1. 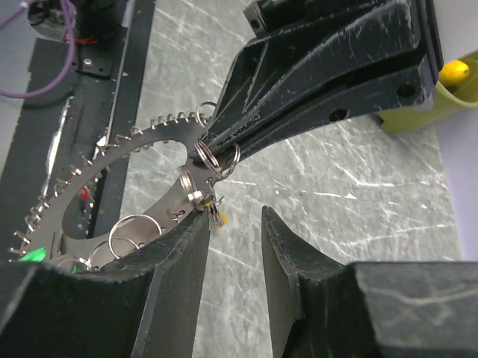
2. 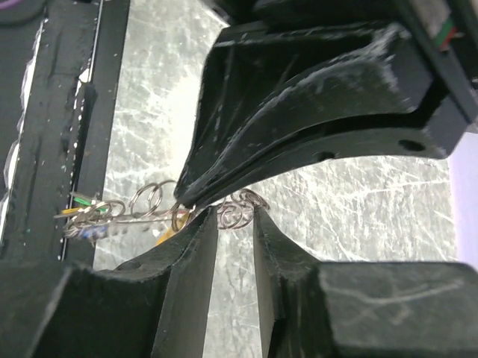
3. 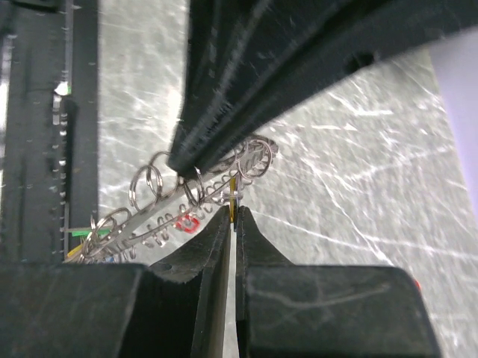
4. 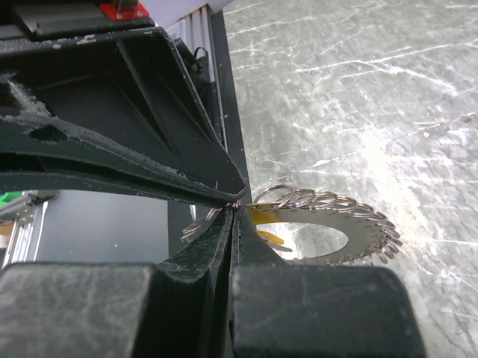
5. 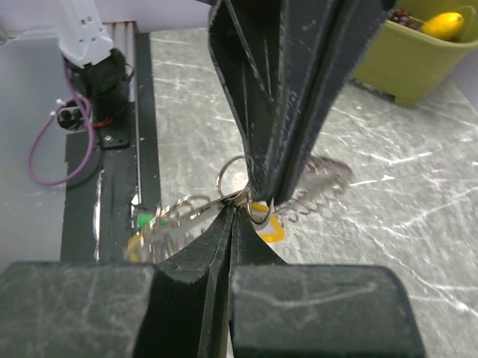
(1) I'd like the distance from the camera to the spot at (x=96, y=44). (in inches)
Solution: It's about 17.2 in away.
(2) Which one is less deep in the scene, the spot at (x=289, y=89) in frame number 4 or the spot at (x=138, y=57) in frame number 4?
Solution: Pretty sure it's the spot at (x=138, y=57) in frame number 4.
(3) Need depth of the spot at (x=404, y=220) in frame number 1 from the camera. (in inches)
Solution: Depth: 24.1 in.
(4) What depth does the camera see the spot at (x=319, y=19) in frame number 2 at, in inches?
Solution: Somewhere near 3.1 in.
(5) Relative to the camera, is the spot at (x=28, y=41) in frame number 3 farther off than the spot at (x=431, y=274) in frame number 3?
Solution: nope
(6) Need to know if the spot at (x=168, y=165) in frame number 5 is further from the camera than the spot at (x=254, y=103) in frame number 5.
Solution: yep
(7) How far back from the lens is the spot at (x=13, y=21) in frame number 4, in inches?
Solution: Roughly 3.5 in from the viewpoint.
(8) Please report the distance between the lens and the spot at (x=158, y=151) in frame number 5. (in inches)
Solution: Depth: 21.8 in.
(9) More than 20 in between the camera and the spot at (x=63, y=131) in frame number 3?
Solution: nope
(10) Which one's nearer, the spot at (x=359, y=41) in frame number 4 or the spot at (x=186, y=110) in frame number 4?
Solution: The spot at (x=186, y=110) in frame number 4 sits closer.
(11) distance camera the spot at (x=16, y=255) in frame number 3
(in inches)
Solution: About 12.4 in from the camera.
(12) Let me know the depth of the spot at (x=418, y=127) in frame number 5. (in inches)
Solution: Approximately 24.4 in.
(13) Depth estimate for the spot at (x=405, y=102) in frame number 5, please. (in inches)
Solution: 25.1 in.
